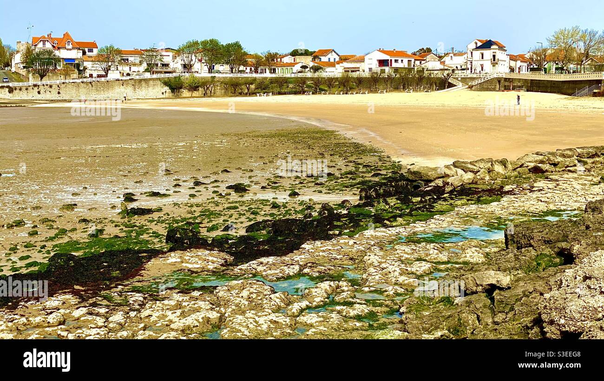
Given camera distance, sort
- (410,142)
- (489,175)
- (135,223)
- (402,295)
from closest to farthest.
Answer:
(402,295) → (135,223) → (489,175) → (410,142)

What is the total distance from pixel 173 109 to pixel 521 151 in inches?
1729

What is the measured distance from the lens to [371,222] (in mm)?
11039

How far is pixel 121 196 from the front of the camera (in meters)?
13.9

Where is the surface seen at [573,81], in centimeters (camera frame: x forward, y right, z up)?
(6875, 3320, 1329)

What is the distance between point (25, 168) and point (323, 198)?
10294 mm

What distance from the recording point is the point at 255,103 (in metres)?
71.2

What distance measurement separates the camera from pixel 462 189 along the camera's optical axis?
14.0m

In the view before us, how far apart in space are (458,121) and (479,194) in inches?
851

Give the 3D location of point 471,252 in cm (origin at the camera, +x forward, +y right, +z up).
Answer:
(879, 265, -97)

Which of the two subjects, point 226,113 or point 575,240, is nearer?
point 575,240

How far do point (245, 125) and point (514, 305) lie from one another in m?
30.4

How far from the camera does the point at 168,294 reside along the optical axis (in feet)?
23.9

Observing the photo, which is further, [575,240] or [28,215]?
[28,215]

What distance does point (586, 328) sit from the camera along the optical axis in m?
5.07

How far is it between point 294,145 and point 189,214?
12.5m

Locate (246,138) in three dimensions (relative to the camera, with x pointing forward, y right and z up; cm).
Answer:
(2681, -262, 246)

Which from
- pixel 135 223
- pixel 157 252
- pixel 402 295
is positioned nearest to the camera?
pixel 402 295

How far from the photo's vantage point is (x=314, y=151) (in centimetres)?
2230

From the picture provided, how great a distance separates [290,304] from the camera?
6.93 metres

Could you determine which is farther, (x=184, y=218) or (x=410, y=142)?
(x=410, y=142)

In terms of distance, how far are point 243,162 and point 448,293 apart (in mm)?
13160

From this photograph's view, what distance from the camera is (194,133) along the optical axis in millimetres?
29594
